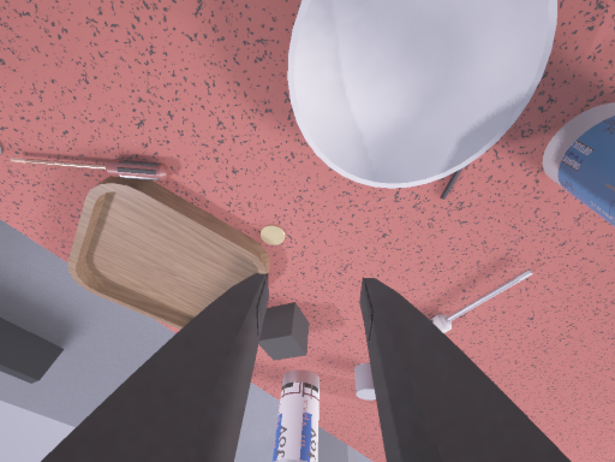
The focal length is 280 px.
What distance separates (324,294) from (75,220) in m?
0.22

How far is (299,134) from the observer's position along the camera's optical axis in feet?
0.57

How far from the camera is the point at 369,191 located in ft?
0.64

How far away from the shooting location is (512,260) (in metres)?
0.22

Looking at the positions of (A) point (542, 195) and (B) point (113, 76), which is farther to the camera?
(A) point (542, 195)

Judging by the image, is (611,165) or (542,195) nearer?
(611,165)

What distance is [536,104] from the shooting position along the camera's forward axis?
0.15m

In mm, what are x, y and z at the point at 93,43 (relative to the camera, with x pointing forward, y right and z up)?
(150, -115, 100)

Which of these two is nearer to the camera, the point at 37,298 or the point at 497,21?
the point at 497,21

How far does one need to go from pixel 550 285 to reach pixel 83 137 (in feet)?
1.23

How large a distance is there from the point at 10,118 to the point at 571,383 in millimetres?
587

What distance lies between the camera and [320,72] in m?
0.14

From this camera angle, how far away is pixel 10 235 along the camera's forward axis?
146.2cm

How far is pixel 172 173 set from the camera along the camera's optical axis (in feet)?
0.64

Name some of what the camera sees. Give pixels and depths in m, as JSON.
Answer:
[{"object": "tray", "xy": [157, 252], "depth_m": 0.240}, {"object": "bottle", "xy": [298, 418], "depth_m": 0.315}, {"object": "bowl", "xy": [413, 81], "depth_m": 0.148}, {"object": "cube", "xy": [285, 332], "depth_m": 0.251}, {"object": "screwdriver", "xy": [114, 167], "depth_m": 0.183}, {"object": "cap", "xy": [364, 381], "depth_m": 0.321}]

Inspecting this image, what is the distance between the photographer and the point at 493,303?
0.844 feet

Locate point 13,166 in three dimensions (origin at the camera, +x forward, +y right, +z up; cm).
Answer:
(20.0, -21.0, 4.6)

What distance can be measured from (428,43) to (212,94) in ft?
0.39
